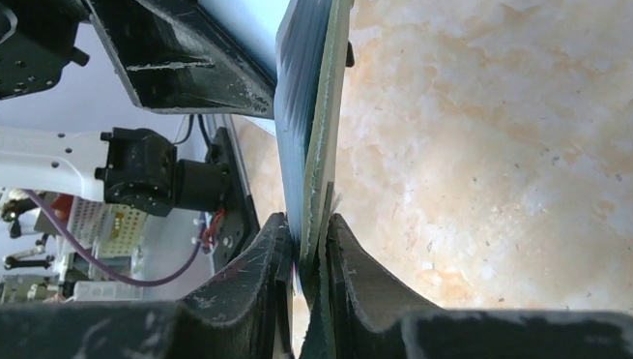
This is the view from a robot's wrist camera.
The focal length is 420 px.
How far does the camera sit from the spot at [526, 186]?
205 millimetres

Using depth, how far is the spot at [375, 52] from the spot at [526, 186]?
171 millimetres

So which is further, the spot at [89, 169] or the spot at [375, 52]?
the spot at [89, 169]

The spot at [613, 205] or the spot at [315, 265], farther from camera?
the spot at [613, 205]

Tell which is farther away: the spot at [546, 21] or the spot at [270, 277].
the spot at [546, 21]

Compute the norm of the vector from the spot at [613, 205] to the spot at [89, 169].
442 millimetres

